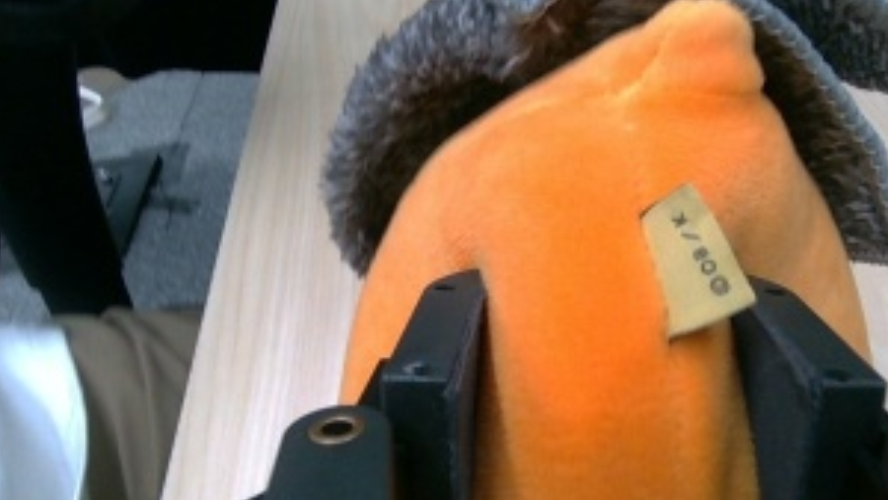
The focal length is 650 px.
Relative to the camera, the orange plush toy sits at a depth of 89 millimetres.
Side to side, the width of the small tan label is about 11 millimetres.
The physical length of the small tan label comes to roughly 18 millimetres.
Of the small tan label and the cloth, the one with the larger depth is the cloth.
